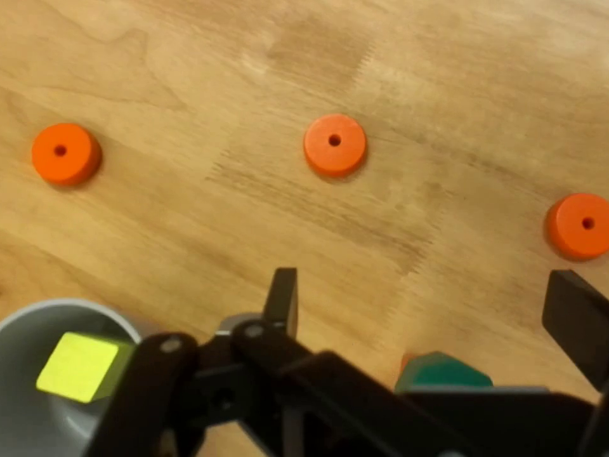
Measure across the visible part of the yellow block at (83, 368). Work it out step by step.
Real size ≈ 3.0 cm
Edge pixels: (74, 399), (93, 335)
Size in pixels = √((93 − 74)² + (399 − 335)²) = 67 px
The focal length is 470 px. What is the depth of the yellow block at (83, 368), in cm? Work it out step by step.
Depth = focal length × real size / size in pixels = 470 × 3.0 / 67 = 21.0 cm
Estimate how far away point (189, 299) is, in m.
0.262
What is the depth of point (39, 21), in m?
0.295
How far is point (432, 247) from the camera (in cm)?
26.5
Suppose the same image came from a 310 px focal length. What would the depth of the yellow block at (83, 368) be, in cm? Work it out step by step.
Depth = focal length × real size / size in pixels = 310 × 3.0 / 67 = 13.9 cm
